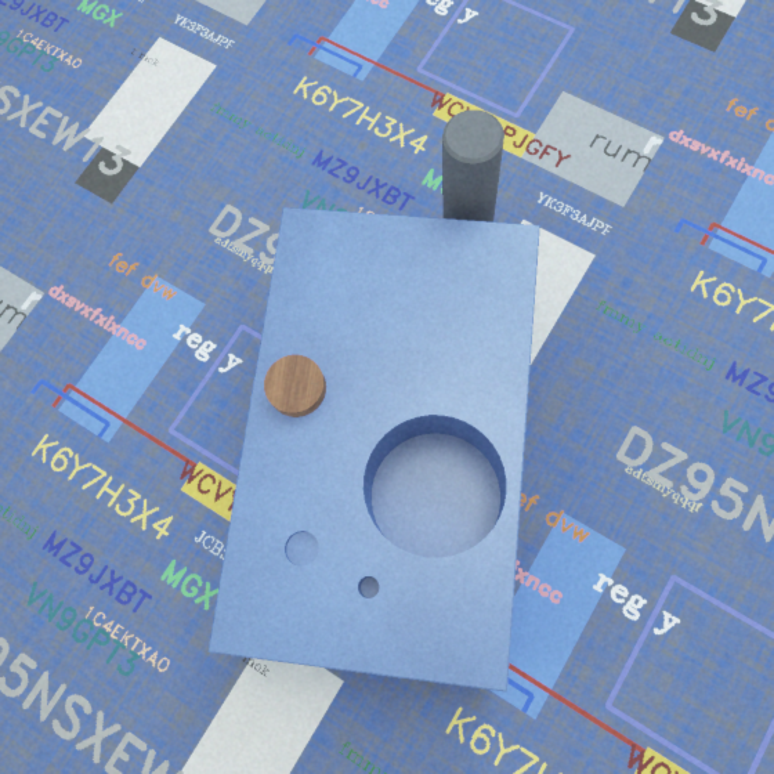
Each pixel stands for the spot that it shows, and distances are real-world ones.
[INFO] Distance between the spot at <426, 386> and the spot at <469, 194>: 7.6 centimeters
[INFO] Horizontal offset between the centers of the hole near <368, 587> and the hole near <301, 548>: 2.7 centimeters
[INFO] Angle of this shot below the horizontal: 74 deg
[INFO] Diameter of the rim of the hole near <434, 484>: 5.0 centimeters
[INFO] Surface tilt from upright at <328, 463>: 90 deg
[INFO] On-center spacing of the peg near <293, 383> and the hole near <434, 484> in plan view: 6.1 centimeters
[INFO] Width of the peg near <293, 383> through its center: 2.2 centimeters
